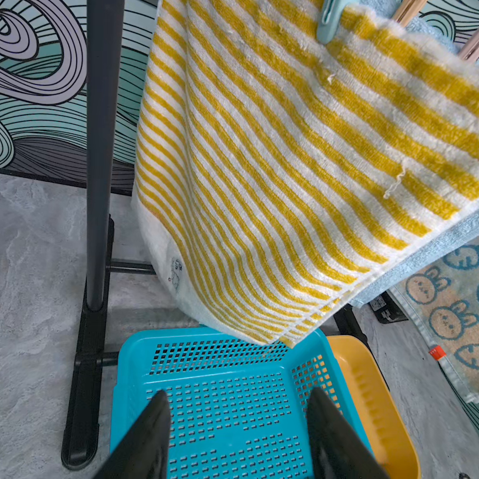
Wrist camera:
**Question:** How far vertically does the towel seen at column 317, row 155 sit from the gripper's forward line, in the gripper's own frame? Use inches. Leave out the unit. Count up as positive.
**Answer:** +2.1

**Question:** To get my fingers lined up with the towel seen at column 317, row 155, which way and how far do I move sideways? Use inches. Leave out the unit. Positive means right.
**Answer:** +2.2

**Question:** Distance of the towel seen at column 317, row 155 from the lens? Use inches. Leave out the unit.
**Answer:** 7.6

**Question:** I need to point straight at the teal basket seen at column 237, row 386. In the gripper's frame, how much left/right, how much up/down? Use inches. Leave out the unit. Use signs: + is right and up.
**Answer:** -0.1, -13.3

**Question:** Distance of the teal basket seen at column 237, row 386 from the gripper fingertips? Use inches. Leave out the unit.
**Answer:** 16.7

